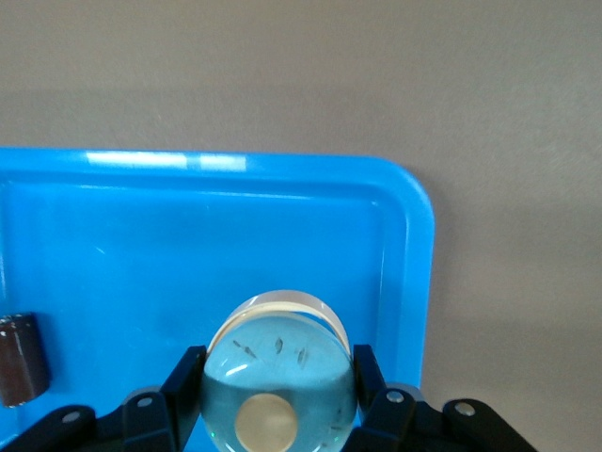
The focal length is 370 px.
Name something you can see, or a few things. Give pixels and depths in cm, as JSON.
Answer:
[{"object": "tray", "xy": [142, 235], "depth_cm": 25.2}, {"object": "blue bell", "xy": [279, 377], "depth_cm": 11.9}, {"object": "dark capacitor", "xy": [18, 358], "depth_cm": 26.5}]

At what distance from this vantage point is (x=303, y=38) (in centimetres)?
21.2

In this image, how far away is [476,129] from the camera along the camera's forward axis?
200 mm

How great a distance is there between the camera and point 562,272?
0.201m

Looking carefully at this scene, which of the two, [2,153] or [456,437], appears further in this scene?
[2,153]

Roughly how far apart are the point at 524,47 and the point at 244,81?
0.157 m

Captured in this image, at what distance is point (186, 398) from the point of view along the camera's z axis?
4.97 inches

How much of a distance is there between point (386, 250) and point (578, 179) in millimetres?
109

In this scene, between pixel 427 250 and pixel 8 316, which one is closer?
pixel 427 250

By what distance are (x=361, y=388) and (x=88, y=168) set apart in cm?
19.6

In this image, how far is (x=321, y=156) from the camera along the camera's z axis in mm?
188

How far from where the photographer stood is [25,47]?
252mm

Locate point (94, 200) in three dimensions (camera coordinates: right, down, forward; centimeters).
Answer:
(-14.7, -1.9, 25.5)

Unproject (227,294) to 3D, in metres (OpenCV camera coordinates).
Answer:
(-0.051, 0.045, 0.244)

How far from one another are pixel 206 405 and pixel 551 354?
0.195 meters

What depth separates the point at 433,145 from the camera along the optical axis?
20.6 centimetres

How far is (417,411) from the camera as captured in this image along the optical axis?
0.358ft

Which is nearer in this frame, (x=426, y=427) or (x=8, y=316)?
(x=426, y=427)
